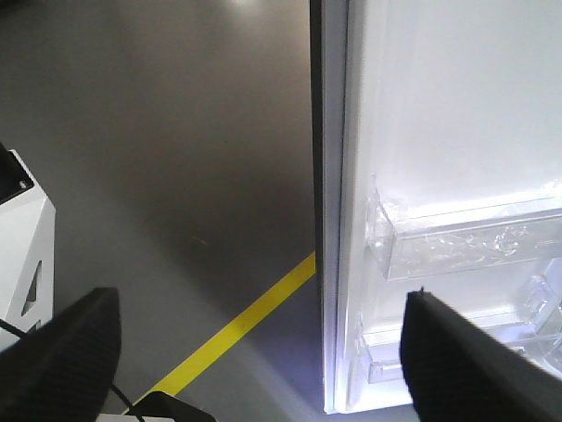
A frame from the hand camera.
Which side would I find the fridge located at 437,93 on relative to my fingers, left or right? Right, judging by the image.
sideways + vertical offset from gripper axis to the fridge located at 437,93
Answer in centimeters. The gripper should go 13.2 cm to the right and 2.9 cm up.
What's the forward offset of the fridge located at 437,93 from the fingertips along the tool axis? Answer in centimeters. Roughly 25.6 cm.
